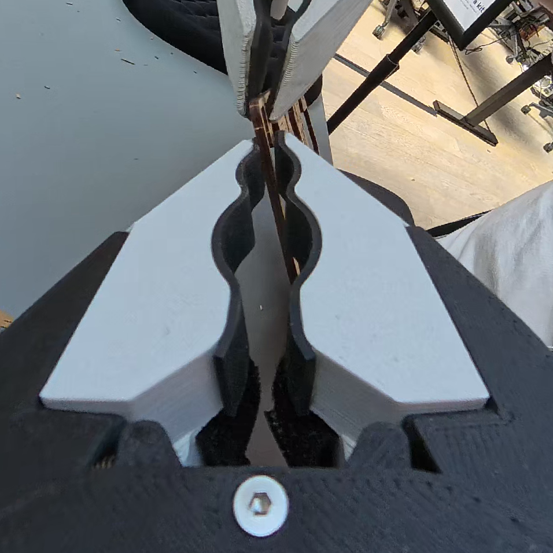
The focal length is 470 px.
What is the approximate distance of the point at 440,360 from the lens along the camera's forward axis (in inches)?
2.89

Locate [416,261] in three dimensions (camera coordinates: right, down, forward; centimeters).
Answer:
(2.6, -0.4, 8.8)

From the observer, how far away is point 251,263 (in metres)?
0.277

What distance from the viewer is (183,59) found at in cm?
31.2

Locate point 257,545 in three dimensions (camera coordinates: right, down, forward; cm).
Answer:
(-0.2, 2.6, 5.4)

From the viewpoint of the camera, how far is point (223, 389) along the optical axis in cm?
7.8

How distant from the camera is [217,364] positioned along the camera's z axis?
0.243 feet

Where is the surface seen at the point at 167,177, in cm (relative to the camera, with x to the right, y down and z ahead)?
(-6.3, -5.8, 26.2)

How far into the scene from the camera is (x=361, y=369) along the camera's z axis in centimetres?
7.2

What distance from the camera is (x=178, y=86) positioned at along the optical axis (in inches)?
11.71

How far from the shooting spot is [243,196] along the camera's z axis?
4.05 inches

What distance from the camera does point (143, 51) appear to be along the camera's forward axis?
0.290 meters
